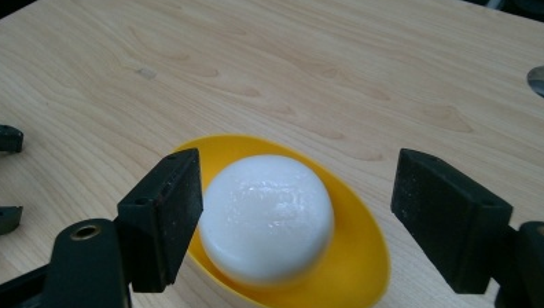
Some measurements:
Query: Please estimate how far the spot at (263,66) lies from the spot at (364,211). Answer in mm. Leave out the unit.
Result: 187
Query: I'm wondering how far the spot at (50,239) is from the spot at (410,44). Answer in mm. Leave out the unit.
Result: 342
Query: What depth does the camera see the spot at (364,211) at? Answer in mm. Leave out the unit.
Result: 143
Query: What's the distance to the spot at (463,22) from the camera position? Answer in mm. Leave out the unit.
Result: 305
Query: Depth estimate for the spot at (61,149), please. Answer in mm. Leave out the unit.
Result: 244
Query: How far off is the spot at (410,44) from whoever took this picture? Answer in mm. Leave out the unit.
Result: 290
